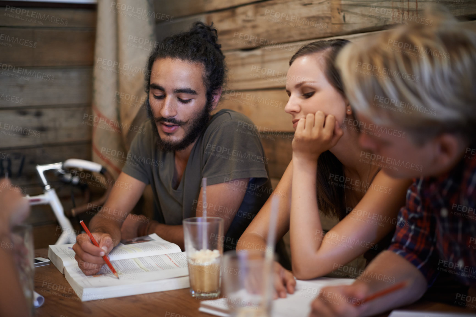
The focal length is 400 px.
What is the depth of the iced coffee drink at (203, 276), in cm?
79.2
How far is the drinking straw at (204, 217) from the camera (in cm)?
80.2
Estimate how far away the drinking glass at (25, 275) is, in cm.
64.1
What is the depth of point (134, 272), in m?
0.949
